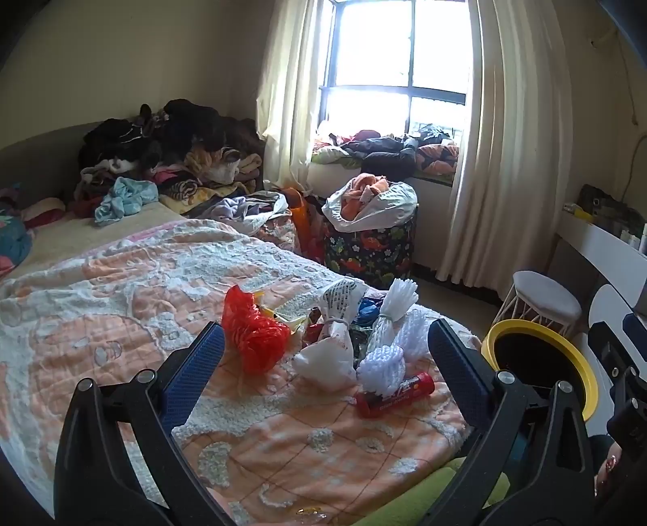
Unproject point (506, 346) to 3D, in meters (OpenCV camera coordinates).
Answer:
(0.351, 0.170, 0.359)

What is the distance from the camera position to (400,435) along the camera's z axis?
0.207m

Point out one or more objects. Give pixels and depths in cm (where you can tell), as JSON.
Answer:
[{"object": "bed", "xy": [148, 283], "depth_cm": 40.9}, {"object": "window sill", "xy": [431, 178]}, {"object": "tied white bag", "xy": [327, 356], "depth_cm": 25.3}, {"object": "red tube", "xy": [397, 397], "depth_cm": 23.4}, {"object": "red plastic bag", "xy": [251, 331], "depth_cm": 27.0}]

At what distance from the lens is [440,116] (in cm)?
175.2

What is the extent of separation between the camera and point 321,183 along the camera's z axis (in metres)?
1.808

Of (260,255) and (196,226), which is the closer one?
(260,255)

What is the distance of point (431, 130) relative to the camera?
4.713ft

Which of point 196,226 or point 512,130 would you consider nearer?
point 196,226

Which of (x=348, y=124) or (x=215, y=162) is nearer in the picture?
(x=215, y=162)

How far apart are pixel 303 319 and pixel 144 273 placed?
0.376 m

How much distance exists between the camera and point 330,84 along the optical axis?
2176mm

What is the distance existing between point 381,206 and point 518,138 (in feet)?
2.915

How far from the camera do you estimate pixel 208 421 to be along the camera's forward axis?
0.637 ft

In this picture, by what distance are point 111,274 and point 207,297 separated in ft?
0.929

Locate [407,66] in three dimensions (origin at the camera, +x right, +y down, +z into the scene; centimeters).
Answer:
(77.8, -176.6, 170.8)

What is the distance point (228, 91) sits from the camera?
6.755 ft

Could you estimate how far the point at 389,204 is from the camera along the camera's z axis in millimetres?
1138

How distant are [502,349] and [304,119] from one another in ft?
5.632
